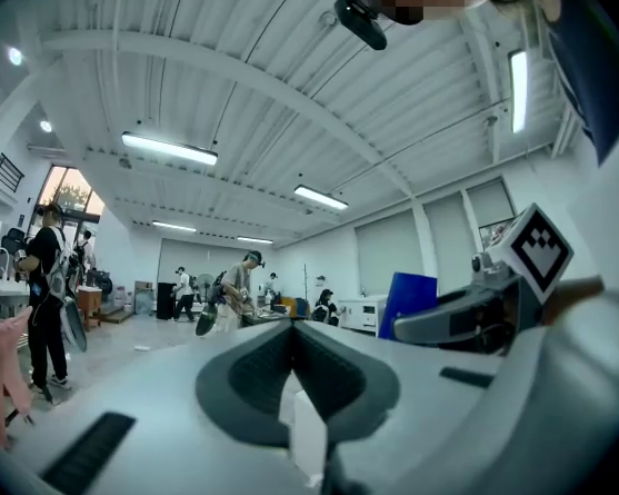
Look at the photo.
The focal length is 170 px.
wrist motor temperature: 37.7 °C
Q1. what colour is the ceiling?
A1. white

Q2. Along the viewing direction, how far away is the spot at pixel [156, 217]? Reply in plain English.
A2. Roughly 10.5 ft from the viewpoint.

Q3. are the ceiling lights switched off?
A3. no, they're on

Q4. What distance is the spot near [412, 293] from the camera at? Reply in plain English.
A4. Estimated at 0.6 ft.

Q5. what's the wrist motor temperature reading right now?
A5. 37.7 °C

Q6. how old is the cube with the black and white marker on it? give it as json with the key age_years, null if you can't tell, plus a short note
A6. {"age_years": null, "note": "can't tell its age from a photo"}

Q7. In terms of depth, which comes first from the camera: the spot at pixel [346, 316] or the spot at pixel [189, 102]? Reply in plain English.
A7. Going with the spot at pixel [189, 102].

